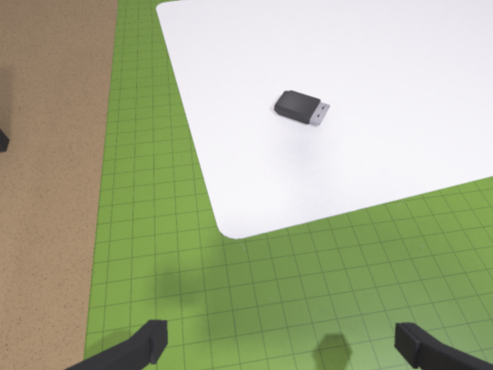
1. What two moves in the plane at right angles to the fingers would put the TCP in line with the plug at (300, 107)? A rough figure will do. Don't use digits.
Right by three centimetres / up by fourteen centimetres
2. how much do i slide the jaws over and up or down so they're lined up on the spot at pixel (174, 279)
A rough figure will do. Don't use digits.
Left by six centimetres / up by one centimetre
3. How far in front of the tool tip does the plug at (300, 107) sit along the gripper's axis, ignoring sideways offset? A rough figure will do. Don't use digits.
Fourteen centimetres
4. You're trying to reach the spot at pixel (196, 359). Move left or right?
Left
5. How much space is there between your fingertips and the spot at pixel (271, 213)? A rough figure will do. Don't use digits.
Ten centimetres
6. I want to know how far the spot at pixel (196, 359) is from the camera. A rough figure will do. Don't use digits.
Eighteen centimetres
